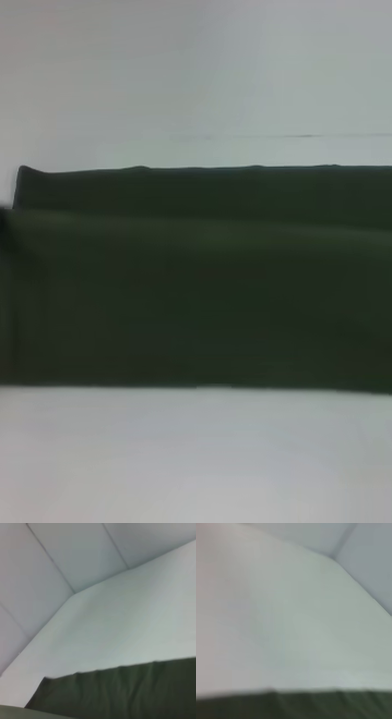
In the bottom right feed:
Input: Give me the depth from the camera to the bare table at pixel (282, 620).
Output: 61.0 cm
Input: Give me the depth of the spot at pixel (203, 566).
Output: 62.2 cm
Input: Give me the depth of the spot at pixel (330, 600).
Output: 85.2 cm
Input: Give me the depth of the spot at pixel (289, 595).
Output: 73.1 cm
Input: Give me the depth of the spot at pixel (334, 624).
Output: 73.2 cm
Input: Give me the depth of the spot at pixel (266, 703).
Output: 40.5 cm
